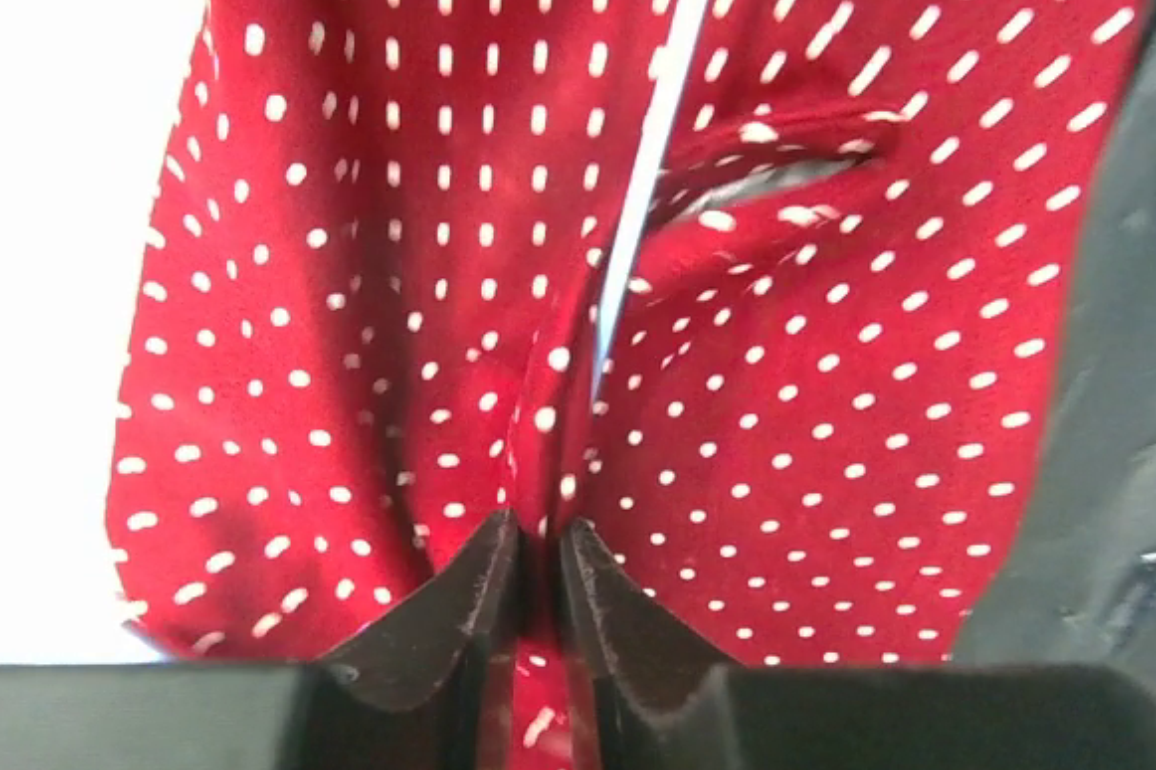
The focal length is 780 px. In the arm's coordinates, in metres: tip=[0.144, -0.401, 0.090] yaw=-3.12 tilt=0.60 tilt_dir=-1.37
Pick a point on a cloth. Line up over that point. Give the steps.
Cloth: at (802, 458)
Where the gripper would land: (554, 484)
Error right in the image ≈ 0.059 m
Error up in the image ≈ 0.000 m
Image right, in the arm's axes = (cos(yaw), sin(yaw)) = (cos(-3.12), sin(-3.12)) = (-1.000, -0.022)
Image up, in the arm's axes = (-sin(yaw), cos(yaw)) = (0.022, -1.000)
Move = error right × image right + error up × image up = 0.059 × (-1.000, -0.022) + 0.000 × (0.022, -1.000) = (-0.059, -0.001) m
Target = tip + move = (0.144, -0.401) + (-0.059, -0.001) = (0.085, -0.402) m
Length of the move = √((-0.059)² + (-0.001)²) = 0.059 m
Already lined up (within 0.02 m)? 0.059 ≥ 0.02, so no
